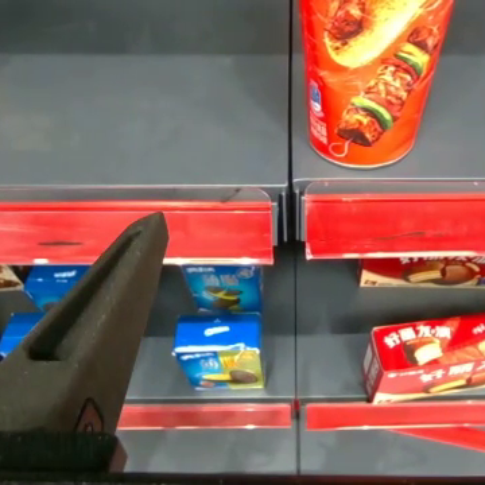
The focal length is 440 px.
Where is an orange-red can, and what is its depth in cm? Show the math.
Location: (371, 81)
Endpoints: (307, 84), (430, 84)
Apparent size = 430 − 307 = 123 px
True size ≈ 6.4 cm
Depth = focal length × true size ÷ apparent size = 440 × 6.4 ÷ 123 = 22.9 cm
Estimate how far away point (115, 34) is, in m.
0.371
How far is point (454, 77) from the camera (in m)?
0.308
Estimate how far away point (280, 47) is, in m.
0.344
